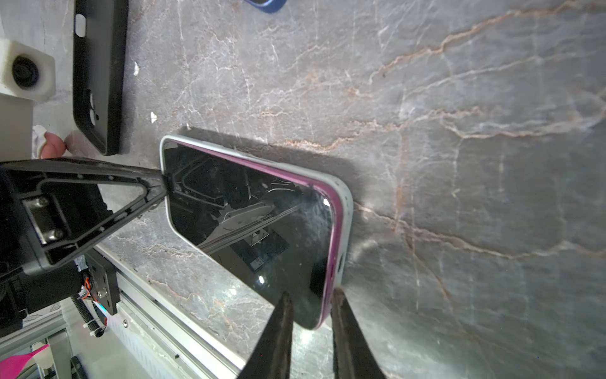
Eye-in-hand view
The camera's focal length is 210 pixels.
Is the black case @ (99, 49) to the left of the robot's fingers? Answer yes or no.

Yes.

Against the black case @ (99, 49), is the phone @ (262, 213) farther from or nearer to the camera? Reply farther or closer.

closer

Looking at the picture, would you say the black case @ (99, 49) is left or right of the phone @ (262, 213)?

left

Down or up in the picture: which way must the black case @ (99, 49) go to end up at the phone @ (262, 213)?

down

